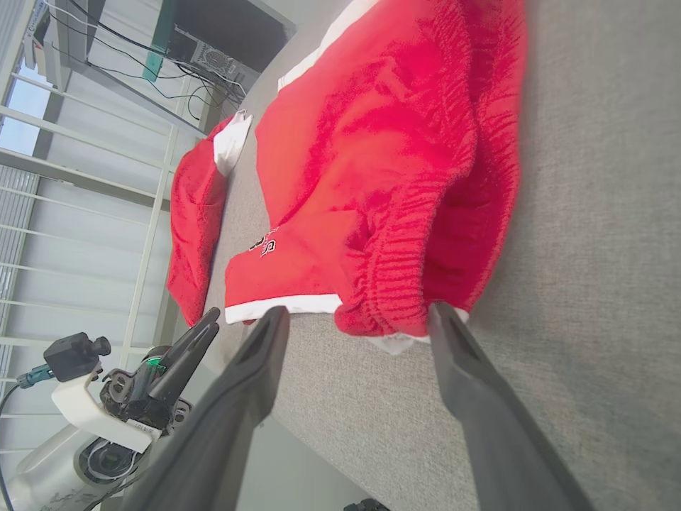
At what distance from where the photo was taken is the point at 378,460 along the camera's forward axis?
19.5 cm

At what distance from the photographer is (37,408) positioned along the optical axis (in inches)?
56.77

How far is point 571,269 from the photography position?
12.3 cm

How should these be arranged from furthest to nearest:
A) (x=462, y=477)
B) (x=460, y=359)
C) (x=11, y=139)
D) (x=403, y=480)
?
(x=11, y=139) → (x=403, y=480) → (x=462, y=477) → (x=460, y=359)

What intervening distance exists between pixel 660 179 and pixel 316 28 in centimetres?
39.0

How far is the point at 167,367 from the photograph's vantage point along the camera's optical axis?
33.4cm

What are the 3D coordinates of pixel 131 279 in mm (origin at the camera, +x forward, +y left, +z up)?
(1726, 1014, -118)

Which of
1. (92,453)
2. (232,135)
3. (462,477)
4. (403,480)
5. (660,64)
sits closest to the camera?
(660,64)

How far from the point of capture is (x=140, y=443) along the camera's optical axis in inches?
11.63

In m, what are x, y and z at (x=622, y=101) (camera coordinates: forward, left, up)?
(0.123, -0.101, 0.056)

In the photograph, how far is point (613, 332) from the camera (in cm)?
10.7

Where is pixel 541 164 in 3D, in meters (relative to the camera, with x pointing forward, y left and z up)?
(0.144, -0.084, 0.038)

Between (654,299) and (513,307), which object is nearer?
(654,299)

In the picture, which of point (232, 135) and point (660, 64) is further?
point (232, 135)

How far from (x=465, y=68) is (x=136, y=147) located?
1.915 metres

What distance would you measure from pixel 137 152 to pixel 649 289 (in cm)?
200.9

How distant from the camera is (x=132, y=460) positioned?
302 millimetres

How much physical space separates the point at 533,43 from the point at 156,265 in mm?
1895

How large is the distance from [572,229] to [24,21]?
2.058m

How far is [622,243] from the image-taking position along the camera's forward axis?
0.365ft

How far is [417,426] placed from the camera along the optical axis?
17.2cm

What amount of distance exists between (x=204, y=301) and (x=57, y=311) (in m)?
1.530

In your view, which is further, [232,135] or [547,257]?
[232,135]
